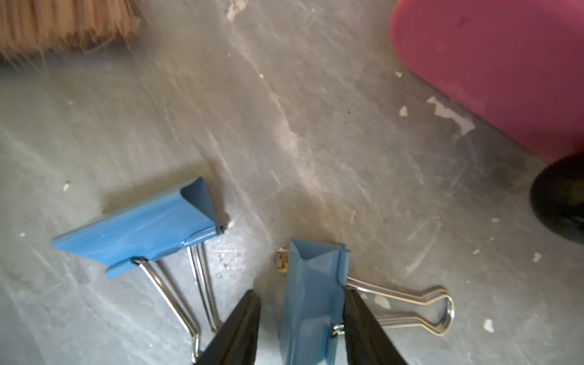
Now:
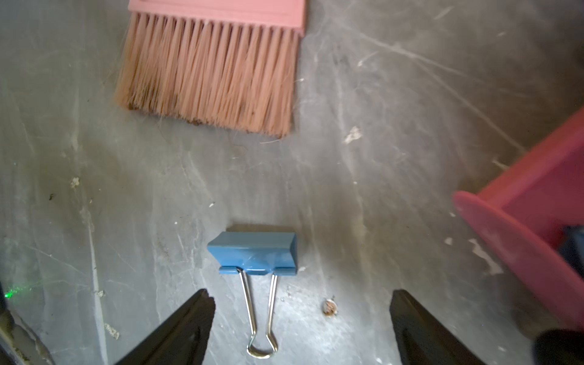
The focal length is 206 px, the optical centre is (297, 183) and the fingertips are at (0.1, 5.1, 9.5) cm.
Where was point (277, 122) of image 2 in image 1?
[100, 7]
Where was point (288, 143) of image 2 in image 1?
[145, 49]
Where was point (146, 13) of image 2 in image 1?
out of view
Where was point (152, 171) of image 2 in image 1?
out of view
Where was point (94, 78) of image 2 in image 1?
out of view
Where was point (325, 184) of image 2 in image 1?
[220, 93]
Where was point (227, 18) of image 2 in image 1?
out of view
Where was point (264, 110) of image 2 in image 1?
out of view
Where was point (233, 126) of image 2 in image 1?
[33, 40]
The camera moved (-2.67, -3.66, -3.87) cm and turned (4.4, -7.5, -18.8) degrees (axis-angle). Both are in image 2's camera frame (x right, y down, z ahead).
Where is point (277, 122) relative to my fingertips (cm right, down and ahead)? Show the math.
Same point in image 1: (100, 7)
Lens distortion: small
With the camera's turn undone = (100, 7) rotated by (-4.4, 7.5, 18.8) degrees = (208, 5)
Parallax in y = 5 - 122 = -117 px
Pixels from centre = 5 - 183 = -178 px
Depth = (focal length * move down - pixels from centre * move ahead) / parallax = (206 * (-3.66) - (-178) * (-3.87)) / (-117) = (-753.96 - 688.86) / (-117) = -1442.82 / (-117) = 12.3 cm
Right of the camera ~ -1.2 cm
Down from the camera ~ -3.4 cm
Offset = (right, down, depth) - fingertips = (-1.2, -3.4, 12.3) - (0.1, 5.1, 9.5) = (-1.3, -8.5, 2.8) cm
Would the fingertips close on that exact spot? no
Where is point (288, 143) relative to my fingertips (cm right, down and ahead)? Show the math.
Same point in image 1: (145, 49)
Lens distortion: small
With the camera's turn undone = (145, 49) rotated by (-4.4, 7.5, 18.8) degrees = (230, 46)
Parallax in y = 46 - 143 = -97 px
Pixels from centre = 46 - 183 = -137 px
Depth = (focal length * move down - pixels from centre * move ahead) / parallax = (206 * (-3.66) - (-137) * (-3.87)) / (-97) = (-753.96 - 530.19) / (-97) = -1284.15 / (-97) = 13.2 cm
Right of the camera ~ -0.6 cm
Down from the camera ~ -2.4 cm
Offset = (right, down, depth) - fingertips = (-0.6, -2.4, 13.2) - (0.1, 5.1, 9.5) = (-0.7, -7.5, 3.7) cm
Would the fingertips close on that exact spot? no
